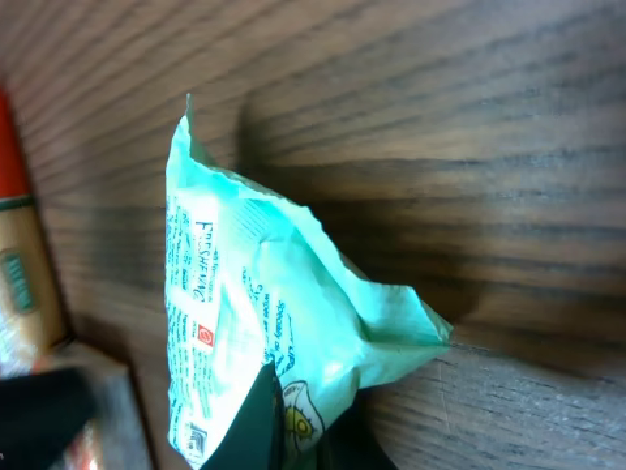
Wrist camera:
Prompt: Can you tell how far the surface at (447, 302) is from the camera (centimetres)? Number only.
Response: 9.7

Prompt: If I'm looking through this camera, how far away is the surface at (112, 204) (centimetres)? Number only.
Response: 16.8

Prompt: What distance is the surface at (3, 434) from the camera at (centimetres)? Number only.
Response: 11.7

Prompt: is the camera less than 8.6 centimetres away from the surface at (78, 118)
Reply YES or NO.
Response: NO

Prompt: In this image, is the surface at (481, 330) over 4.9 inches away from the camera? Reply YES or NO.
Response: NO

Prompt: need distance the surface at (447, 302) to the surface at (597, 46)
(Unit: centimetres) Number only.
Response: 5.6

